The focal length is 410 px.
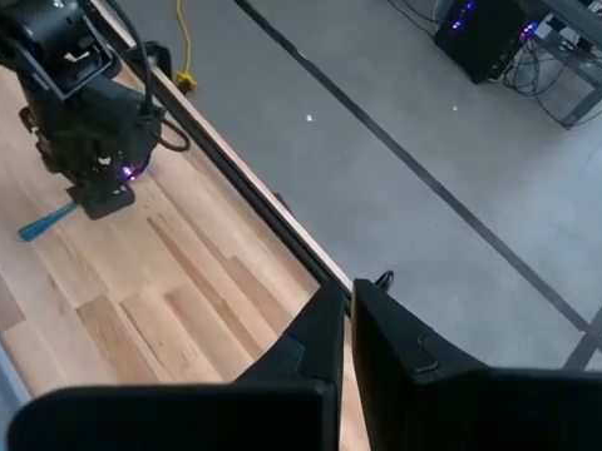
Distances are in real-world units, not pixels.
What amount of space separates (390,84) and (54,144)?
220.3 cm

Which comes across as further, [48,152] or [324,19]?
[324,19]

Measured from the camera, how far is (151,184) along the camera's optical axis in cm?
60.9

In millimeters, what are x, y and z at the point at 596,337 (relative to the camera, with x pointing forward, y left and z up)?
(1744, -1284, -488)

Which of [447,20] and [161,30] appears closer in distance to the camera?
[161,30]

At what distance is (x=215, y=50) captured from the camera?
2.137 metres

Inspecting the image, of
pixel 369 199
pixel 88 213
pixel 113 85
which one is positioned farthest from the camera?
pixel 369 199

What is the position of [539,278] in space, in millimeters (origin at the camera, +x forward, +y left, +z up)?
(1844, -1092, -244)

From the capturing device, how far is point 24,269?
0.499m

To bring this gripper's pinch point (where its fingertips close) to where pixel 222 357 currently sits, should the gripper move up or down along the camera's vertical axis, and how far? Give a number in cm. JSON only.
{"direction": "down", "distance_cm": 14.4}

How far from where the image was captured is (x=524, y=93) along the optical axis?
8.744ft

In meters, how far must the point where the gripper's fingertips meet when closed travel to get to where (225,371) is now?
0.431

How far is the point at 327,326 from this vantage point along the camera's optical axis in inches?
2.99

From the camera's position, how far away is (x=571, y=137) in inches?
99.49

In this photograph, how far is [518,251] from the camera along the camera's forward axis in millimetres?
1902

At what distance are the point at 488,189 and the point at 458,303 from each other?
0.725m

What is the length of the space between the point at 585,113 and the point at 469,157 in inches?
39.48

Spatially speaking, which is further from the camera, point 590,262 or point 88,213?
point 590,262

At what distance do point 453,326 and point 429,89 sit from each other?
147.2 cm

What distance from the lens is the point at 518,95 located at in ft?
8.614

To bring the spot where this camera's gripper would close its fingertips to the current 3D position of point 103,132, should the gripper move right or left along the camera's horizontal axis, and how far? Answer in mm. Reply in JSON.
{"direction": "left", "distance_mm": 208}

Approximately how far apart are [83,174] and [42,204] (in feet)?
0.414

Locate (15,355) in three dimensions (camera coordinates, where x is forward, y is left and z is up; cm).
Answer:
(44.8, 31.4, -14.3)

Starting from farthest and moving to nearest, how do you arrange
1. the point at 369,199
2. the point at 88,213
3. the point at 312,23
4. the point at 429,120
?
the point at 312,23
the point at 429,120
the point at 369,199
the point at 88,213

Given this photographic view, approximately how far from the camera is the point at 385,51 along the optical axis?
2528 mm

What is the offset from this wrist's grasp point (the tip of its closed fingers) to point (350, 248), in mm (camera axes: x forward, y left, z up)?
(1571, -193, -76)

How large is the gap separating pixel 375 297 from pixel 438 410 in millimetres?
43
